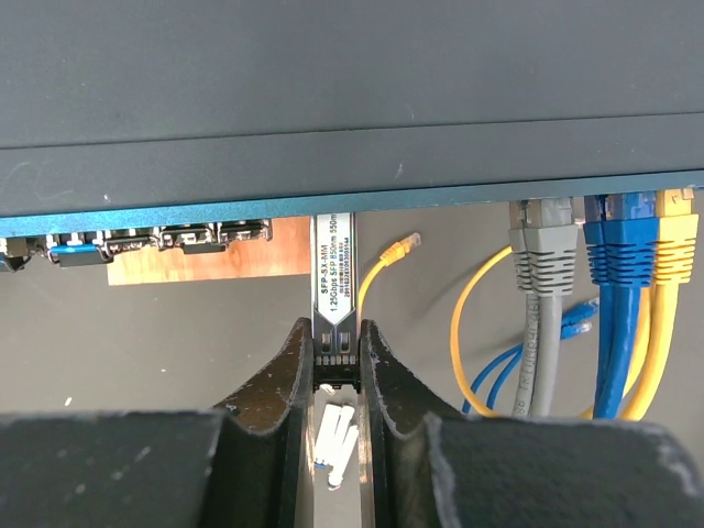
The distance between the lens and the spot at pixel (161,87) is 4.0 in.
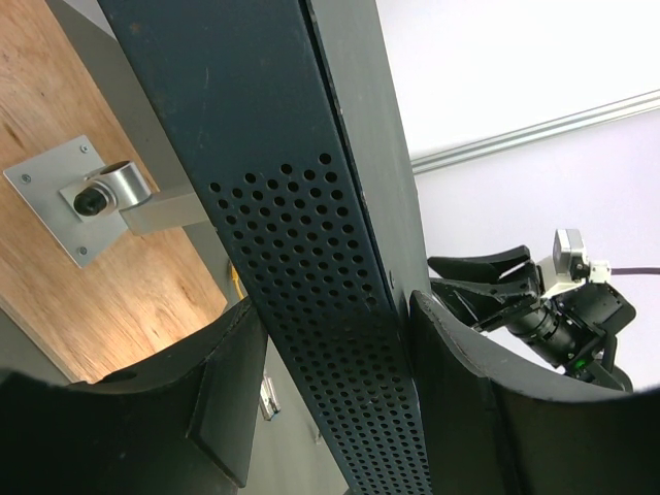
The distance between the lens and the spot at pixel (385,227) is 5.1 in.
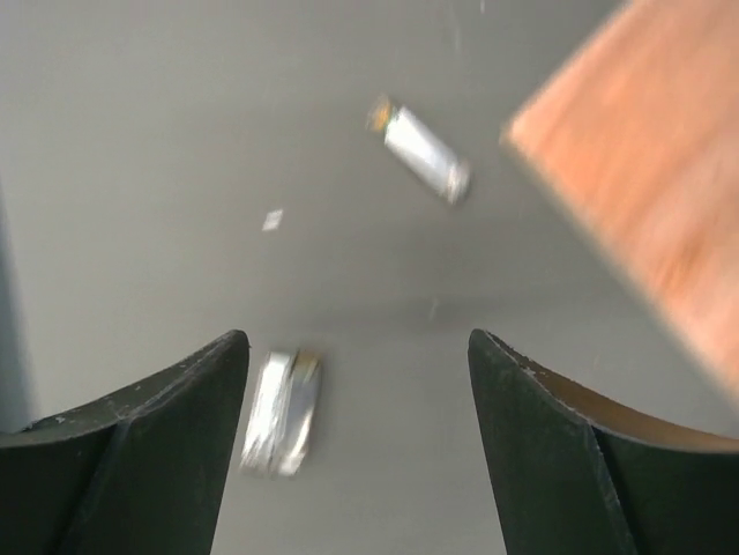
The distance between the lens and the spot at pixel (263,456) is 8.5 in.
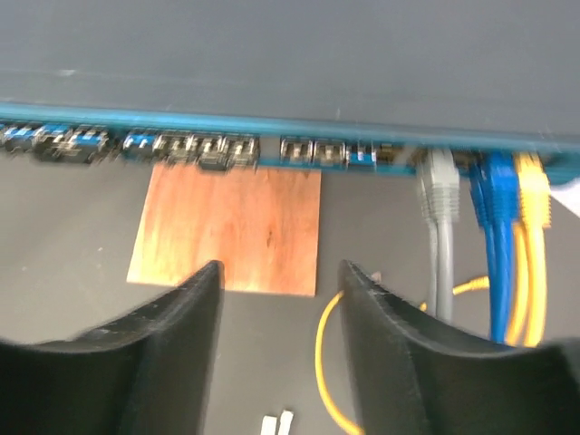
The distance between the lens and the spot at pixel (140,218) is 17.5 in.
